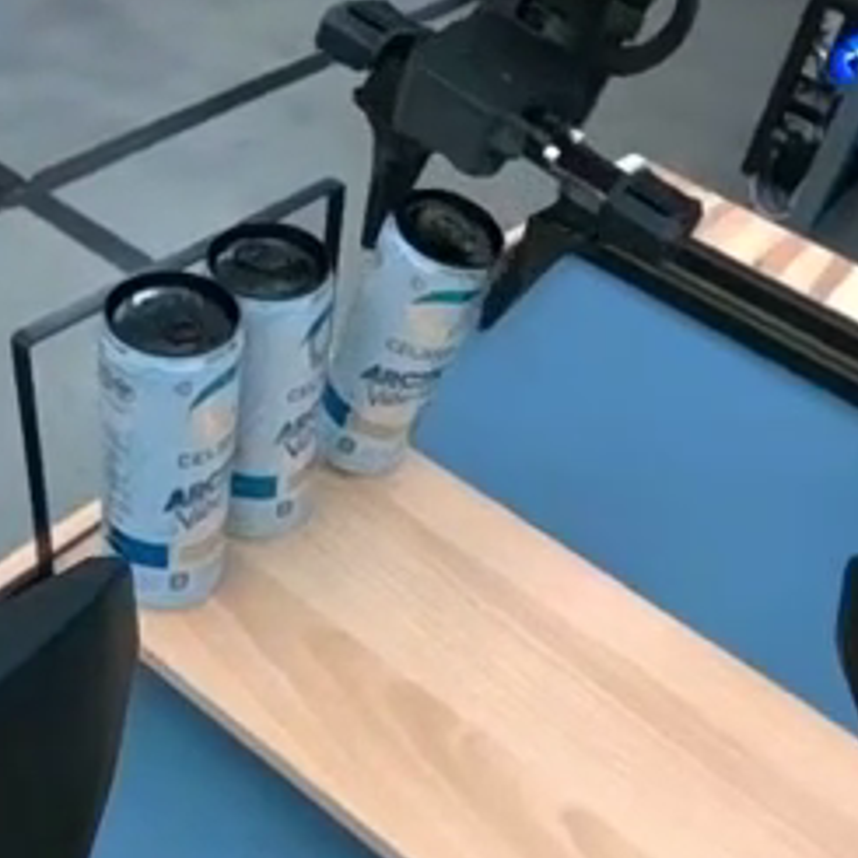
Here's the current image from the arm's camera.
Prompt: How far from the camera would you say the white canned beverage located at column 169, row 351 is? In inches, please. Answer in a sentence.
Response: The camera sees the white canned beverage located at column 169, row 351 at a depth of 17.3 in.

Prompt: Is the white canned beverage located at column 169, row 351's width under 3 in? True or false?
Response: True

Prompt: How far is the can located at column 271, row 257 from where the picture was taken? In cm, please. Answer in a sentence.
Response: Seen from the camera, the can located at column 271, row 257 lies at a depth of 49.7 cm.

